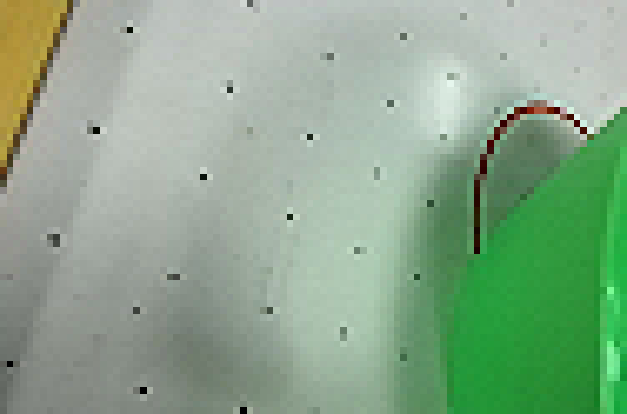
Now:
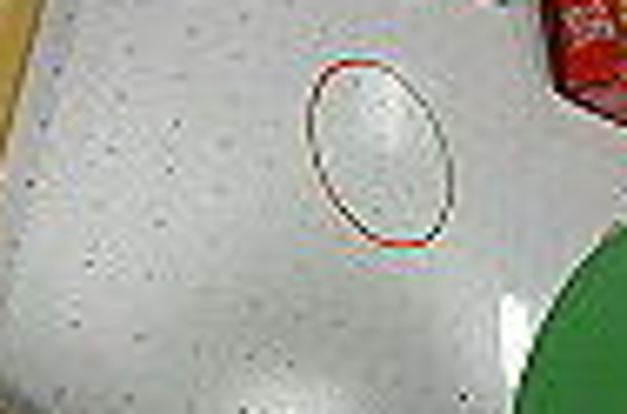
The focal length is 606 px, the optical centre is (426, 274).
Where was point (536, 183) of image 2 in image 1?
out of view
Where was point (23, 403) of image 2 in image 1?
out of view
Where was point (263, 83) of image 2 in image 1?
[420, 145]
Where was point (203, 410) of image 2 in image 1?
out of view
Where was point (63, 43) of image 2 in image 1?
[111, 79]
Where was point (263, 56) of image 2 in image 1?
[423, 101]
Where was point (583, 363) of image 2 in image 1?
on the gripper
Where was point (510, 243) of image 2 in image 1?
out of view
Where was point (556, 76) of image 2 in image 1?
out of view
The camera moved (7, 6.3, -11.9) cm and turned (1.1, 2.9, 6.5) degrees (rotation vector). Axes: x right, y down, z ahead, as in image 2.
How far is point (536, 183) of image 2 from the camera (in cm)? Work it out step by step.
Same point in image 1: out of view, so can't triangulate
Depth by eye ≈ 51.2 cm
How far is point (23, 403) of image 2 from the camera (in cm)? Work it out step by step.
Same point in image 1: out of view, so can't triangulate
Depth by eye ≈ 21.6 cm
